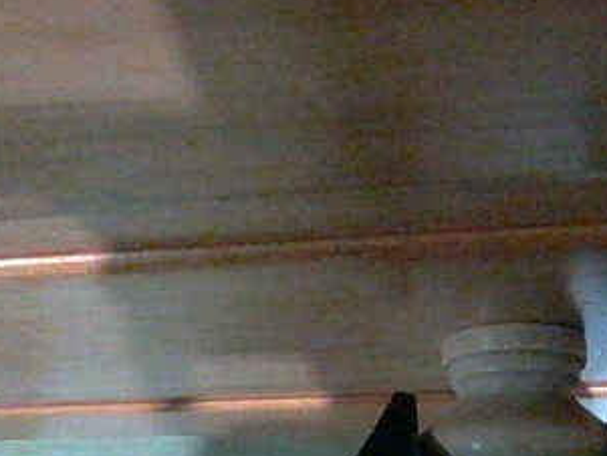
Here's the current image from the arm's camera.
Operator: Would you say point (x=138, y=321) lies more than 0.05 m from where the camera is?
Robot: Yes
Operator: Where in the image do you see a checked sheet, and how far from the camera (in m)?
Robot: Not found
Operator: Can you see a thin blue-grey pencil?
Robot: No
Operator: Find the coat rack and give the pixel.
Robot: No coat rack in this image
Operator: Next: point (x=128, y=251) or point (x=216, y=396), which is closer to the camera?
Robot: point (x=128, y=251)
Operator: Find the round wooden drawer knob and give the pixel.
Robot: (x=515, y=414)
